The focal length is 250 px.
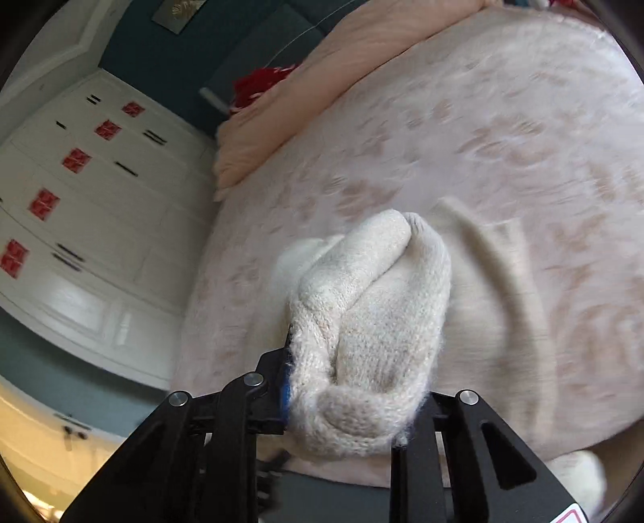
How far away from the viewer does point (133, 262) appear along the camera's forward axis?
1.142m

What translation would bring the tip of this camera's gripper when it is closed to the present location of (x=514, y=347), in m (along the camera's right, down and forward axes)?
(0.163, 0.029, 0.031)

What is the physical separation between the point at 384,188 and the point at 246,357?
0.367 m

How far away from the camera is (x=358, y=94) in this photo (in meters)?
0.674

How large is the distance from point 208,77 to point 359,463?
2349 millimetres

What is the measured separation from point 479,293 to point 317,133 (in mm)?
718

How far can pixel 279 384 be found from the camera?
77 millimetres

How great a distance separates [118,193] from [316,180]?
57.32 inches

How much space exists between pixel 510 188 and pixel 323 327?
28.5 cm

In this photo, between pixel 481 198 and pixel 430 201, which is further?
pixel 430 201

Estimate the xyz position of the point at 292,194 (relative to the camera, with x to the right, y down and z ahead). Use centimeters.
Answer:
(-7.8, -18.9, 59.9)

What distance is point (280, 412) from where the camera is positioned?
0.219 ft

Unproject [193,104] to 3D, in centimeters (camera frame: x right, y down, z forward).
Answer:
(-113.7, -145.0, 159.4)

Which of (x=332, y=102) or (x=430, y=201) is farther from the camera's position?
(x=332, y=102)

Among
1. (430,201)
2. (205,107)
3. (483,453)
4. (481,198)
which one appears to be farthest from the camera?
(205,107)

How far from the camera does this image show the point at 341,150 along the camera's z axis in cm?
53.9

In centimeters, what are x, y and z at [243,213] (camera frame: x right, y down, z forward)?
(-27.7, -19.9, 81.3)

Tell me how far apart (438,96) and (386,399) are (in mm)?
569

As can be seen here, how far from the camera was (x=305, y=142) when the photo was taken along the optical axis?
29.62 inches

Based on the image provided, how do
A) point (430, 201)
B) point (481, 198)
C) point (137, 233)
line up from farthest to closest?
point (137, 233) > point (430, 201) > point (481, 198)

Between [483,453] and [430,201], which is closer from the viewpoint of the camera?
[483,453]

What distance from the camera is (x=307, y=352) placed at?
3.28 inches

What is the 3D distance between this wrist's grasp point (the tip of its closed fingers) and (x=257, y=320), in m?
0.327

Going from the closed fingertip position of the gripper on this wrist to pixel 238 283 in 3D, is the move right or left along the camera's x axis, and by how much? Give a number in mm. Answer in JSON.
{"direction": "left", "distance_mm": 208}

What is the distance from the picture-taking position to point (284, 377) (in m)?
0.079

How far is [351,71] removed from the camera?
2.343 feet

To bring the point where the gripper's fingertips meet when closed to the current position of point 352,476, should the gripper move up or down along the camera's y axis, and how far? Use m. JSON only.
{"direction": "down", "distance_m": 0.192}
